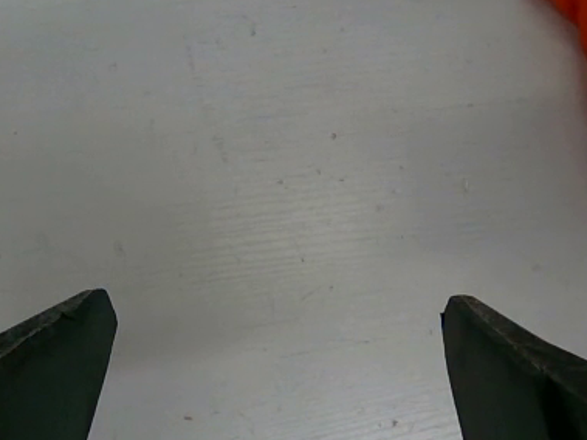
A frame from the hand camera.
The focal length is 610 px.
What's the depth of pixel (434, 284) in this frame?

Around 0.291 meters.

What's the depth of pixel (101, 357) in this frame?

Around 0.147 meters.

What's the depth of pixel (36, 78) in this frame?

Around 0.277 meters.

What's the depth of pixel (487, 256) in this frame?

Around 0.296 meters.

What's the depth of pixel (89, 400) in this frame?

Around 0.138 meters.

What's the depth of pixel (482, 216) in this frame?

Around 0.298 meters.

